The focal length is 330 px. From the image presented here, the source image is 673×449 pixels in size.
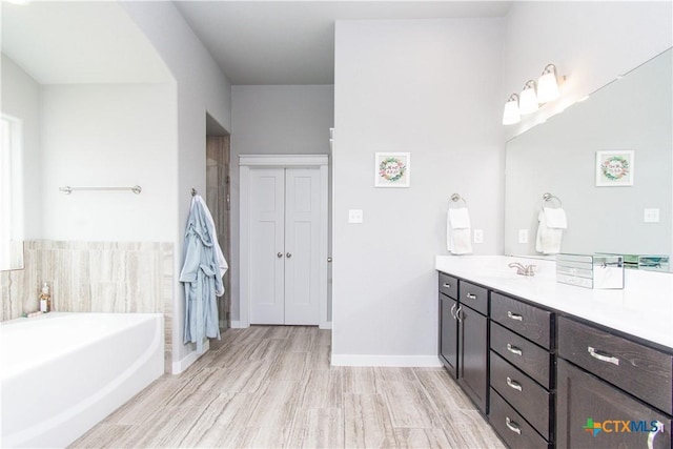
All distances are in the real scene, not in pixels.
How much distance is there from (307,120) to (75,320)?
287 cm

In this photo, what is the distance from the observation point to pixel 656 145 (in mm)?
1373

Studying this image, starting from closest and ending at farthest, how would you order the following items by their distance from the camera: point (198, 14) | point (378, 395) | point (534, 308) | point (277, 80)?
1. point (534, 308)
2. point (378, 395)
3. point (198, 14)
4. point (277, 80)

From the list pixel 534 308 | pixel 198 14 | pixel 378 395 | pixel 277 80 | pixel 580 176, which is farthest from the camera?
pixel 277 80

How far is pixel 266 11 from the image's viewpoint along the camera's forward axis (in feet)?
8.36

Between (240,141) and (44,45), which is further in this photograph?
(240,141)

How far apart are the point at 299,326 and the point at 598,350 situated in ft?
10.5

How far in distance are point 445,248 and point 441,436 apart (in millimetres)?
1368

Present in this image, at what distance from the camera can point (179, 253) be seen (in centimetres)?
253

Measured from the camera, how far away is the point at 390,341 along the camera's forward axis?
2.69 metres

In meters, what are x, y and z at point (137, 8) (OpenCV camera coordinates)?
(-1.26, -1.36, 2.05)

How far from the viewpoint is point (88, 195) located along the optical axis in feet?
8.32

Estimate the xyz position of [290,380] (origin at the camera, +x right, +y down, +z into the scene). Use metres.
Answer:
(-0.34, 1.16, 2.42)

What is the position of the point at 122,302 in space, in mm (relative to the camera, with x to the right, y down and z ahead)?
(-1656, 602, 2520)

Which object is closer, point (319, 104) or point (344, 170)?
point (344, 170)

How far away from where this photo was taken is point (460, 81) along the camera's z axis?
2.68 meters

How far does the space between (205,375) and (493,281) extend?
2.16 meters

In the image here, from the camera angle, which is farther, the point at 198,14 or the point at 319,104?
the point at 319,104

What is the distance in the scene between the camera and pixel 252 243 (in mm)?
3889

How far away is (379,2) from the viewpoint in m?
2.48

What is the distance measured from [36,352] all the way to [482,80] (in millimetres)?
3803

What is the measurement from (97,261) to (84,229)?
267 millimetres

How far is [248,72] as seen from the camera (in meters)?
3.52
